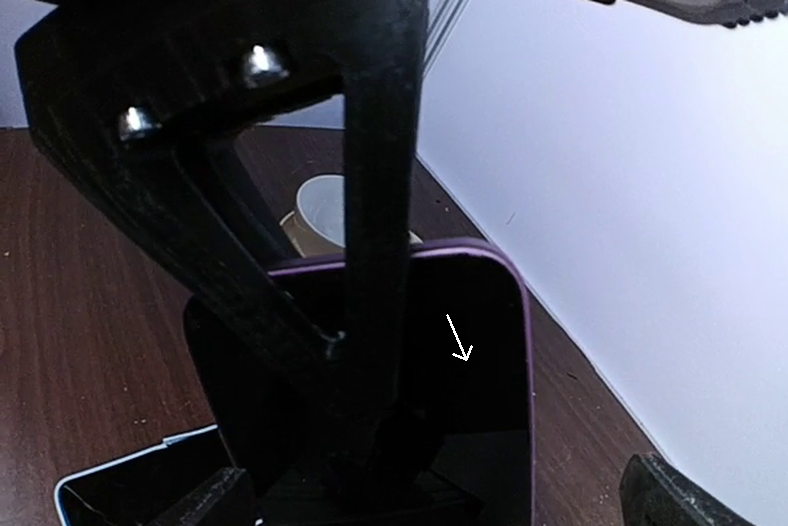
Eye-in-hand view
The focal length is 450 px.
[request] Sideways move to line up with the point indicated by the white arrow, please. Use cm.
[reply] 0.5 cm right
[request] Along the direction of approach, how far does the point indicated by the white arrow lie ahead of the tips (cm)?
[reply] 0.7 cm
